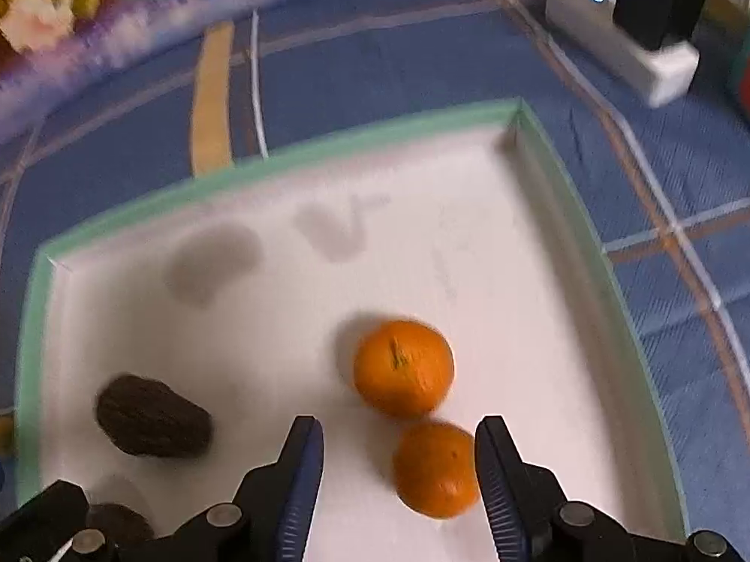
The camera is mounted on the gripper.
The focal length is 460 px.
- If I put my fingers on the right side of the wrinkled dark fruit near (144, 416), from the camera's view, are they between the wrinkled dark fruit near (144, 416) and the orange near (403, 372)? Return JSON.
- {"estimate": "yes"}
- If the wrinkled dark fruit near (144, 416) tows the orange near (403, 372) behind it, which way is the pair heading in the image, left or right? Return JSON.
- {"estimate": "left"}
